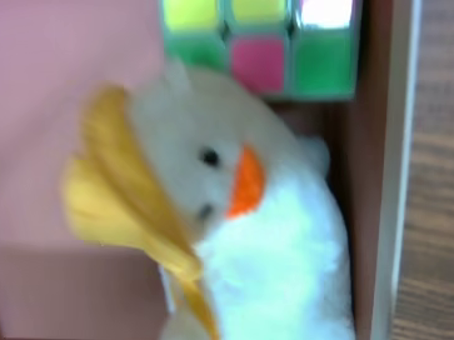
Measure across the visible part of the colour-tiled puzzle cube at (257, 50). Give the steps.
Actual span ~ 5.4 cm
Endpoints: (165, 50), (357, 50)
Span in the image = 357 - 165 = 192 px
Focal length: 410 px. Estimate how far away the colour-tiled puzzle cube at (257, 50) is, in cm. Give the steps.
Depth = focal length * actual span / span in the image = 410 * 5.4 / 192 = 11.5 cm
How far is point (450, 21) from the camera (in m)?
0.155
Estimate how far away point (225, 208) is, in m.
0.103
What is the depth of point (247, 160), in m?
0.103
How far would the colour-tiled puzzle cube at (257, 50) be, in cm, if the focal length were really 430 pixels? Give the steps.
Depth = focal length * actual span / span in the image = 430 * 5.4 / 192 = 12.1 cm
